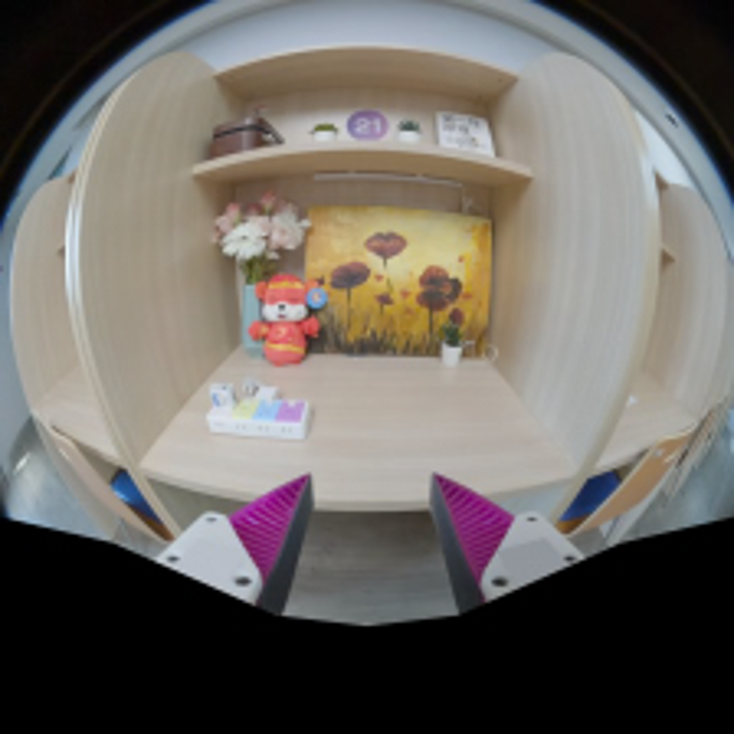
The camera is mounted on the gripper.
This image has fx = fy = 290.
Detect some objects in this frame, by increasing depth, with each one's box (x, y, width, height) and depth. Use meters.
small potted plant: [311, 125, 27, 16]; 0.475 m
small potted plant: [396, 121, 23, 23]; 0.478 m
blue chair: [557, 472, 66, 62]; 0.536 m
purple round sign: [347, 108, 43, 33]; 0.585 m
pink and white flowers: [213, 190, 98, 95]; 0.593 m
red plush toy: [249, 275, 75, 92]; 0.685 m
light blue vase: [242, 285, 20, 72]; 0.690 m
small potted plant: [442, 308, 23, 59]; 0.719 m
yellow flower painting: [305, 206, 187, 151]; 0.722 m

